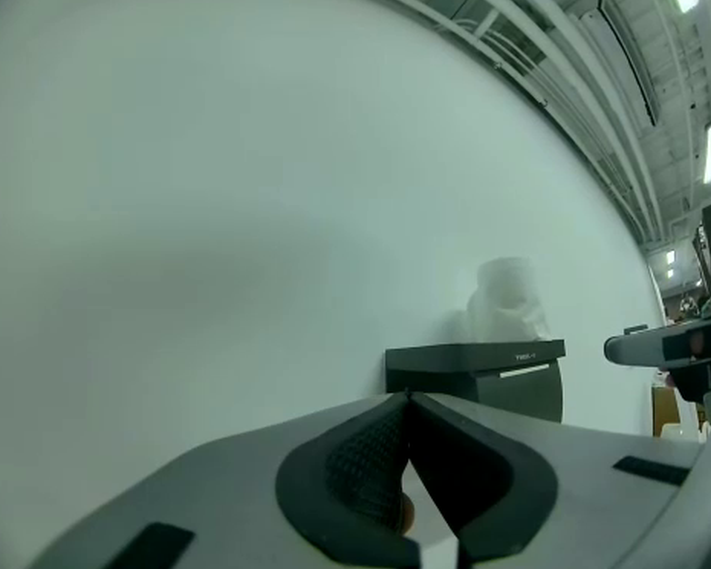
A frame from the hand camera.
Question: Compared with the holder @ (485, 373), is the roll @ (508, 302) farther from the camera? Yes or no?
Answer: yes

